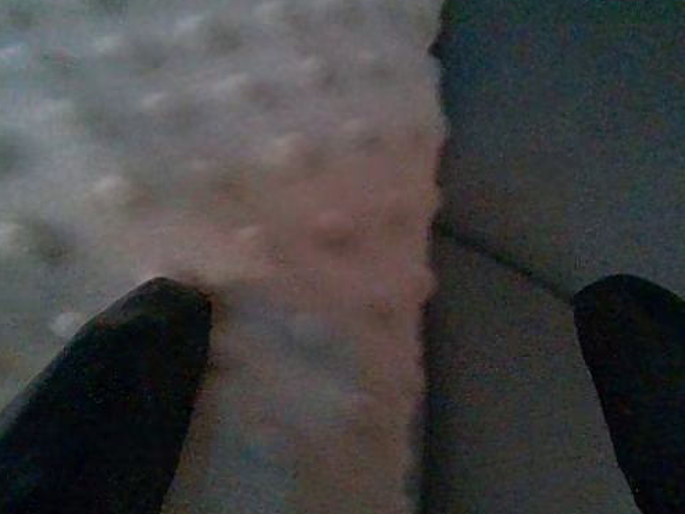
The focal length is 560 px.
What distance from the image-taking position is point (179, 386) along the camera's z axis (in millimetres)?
87

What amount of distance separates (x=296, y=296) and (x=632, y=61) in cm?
18.8

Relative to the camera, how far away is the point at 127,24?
0.121m

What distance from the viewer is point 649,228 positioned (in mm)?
192

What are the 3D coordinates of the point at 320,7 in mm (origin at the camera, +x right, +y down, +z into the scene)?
(-6, -64, 144)

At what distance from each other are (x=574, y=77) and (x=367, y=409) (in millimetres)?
168

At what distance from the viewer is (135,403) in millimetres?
69

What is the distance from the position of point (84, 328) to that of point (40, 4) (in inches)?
3.02

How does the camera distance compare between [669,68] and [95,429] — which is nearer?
[95,429]

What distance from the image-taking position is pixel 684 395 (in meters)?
0.070

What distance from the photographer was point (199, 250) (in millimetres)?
102

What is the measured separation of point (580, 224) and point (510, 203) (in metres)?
0.026

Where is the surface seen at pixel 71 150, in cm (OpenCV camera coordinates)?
(-4.9, -1.9, 10.2)

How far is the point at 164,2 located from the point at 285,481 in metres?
0.105

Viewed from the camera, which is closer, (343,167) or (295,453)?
(295,453)

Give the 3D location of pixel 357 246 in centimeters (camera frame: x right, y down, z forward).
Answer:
(0.3, -0.2, 11.9)

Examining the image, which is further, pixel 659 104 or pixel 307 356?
pixel 659 104

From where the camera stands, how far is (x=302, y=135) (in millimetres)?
123

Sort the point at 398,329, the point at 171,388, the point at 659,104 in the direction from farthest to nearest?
1. the point at 659,104
2. the point at 398,329
3. the point at 171,388

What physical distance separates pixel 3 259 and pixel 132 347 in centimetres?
3.6

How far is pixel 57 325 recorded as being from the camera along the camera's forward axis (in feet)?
0.304

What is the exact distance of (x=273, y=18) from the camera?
0.450ft

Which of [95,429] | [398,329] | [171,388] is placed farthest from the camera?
[398,329]
